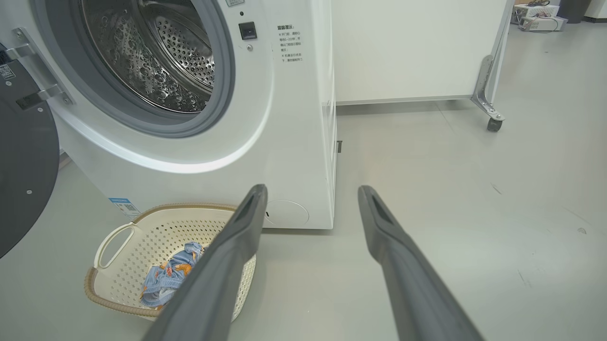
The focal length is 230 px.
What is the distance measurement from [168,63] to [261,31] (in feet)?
1.614

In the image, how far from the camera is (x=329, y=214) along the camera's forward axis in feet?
1.679

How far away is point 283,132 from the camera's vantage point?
0.384 m

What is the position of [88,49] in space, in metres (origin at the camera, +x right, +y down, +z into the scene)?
(-0.380, -0.215, 0.402)

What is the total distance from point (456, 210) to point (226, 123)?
22.45 inches

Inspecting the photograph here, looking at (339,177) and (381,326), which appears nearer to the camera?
(381,326)

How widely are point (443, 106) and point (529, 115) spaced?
0.301 meters

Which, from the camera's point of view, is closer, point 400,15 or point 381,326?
point 381,326

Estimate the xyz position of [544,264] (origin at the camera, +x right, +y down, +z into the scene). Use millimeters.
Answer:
(486, 192, 444)

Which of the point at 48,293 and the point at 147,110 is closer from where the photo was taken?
the point at 147,110

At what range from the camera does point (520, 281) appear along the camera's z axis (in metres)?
0.429

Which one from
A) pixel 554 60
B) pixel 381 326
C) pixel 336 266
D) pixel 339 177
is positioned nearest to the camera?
pixel 381 326

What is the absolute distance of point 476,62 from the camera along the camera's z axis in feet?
2.681

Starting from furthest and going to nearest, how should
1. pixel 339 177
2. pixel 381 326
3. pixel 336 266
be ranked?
pixel 339 177 > pixel 336 266 > pixel 381 326

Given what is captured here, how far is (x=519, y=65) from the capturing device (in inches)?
49.06

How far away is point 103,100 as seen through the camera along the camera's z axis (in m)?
0.407

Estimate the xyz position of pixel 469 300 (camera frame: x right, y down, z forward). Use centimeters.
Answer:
(30.9, 24.2, 41.9)

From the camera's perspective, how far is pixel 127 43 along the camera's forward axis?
0.569 meters

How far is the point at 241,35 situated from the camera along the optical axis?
1.027 feet

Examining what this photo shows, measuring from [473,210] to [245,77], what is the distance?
0.602 m

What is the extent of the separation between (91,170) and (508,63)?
191.7 cm

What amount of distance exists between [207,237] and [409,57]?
0.875 metres

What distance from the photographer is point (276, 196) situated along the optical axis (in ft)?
1.604
